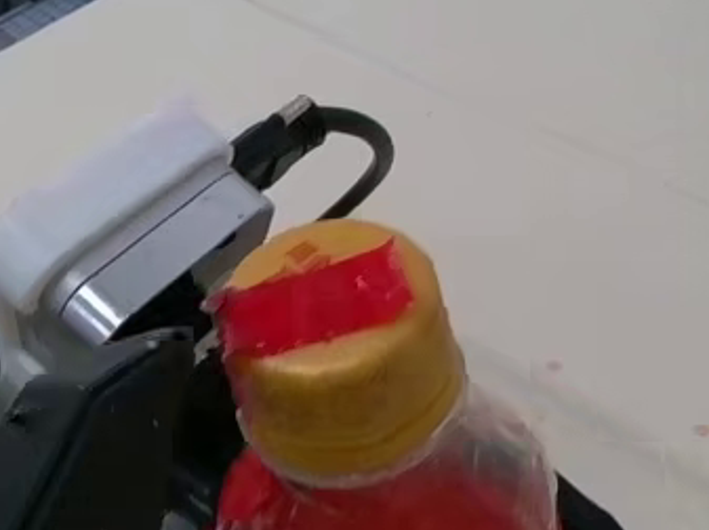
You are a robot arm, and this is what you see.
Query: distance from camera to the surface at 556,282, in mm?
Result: approximately 353 mm
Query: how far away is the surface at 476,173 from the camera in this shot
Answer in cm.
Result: approximately 41.9 cm
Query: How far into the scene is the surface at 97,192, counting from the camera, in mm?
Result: approximately 144 mm
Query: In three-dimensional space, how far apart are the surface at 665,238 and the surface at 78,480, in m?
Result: approximately 0.328 m
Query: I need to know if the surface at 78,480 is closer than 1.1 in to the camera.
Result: nope
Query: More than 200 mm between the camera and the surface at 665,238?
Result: yep
